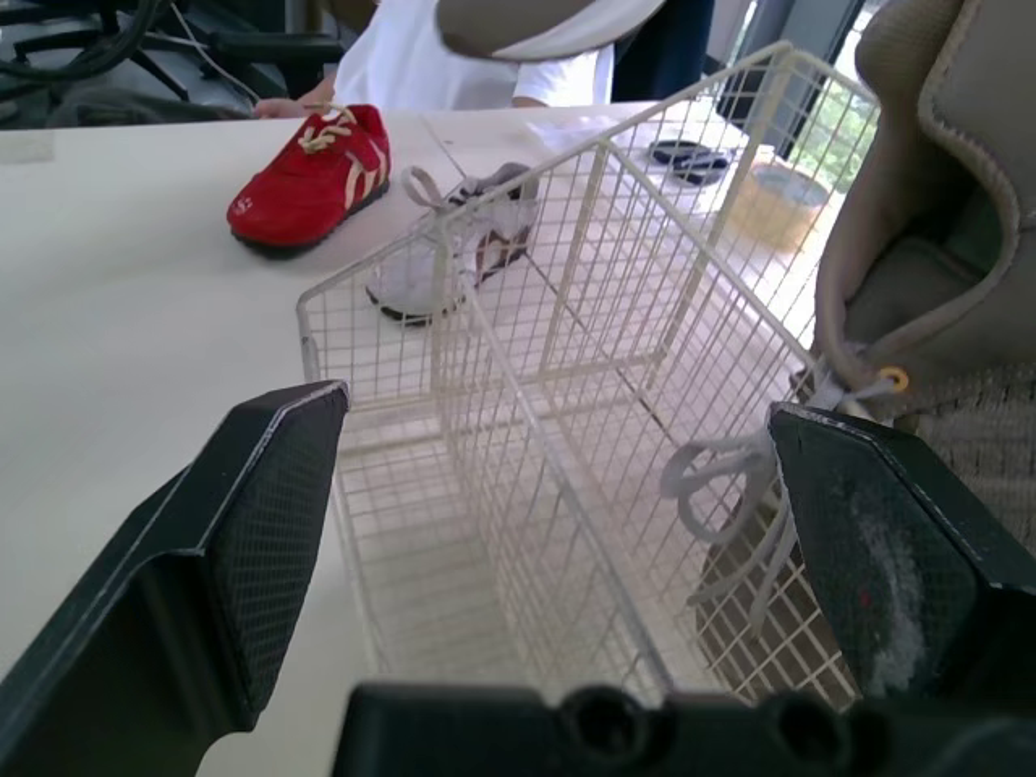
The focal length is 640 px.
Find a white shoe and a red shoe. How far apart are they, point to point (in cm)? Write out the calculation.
White shoe: at (512, 31), depth ≈ 84.0 cm
Red shoe: at (332, 169), depth ≈ 48.2 cm
Offset across the image ≈ 34.2 cm
Depth offset = 84.0 − 48.2 = 35.8 cm
Total distance = √(offset across the image² + depth offset²) = √(34.2² + 35.8²) = 49.5 cm
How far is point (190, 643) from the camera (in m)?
0.061
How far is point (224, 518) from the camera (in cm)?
6.1
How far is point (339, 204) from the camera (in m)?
0.486
